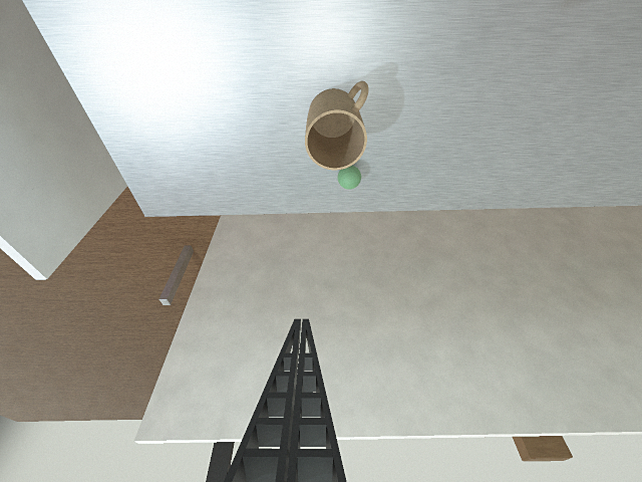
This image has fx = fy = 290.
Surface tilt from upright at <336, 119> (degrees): 90
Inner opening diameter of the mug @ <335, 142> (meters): 0.078
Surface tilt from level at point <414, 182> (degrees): 0
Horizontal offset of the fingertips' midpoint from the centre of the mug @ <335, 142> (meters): 0.054
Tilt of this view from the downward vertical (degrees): 44
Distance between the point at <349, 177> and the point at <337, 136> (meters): 0.071
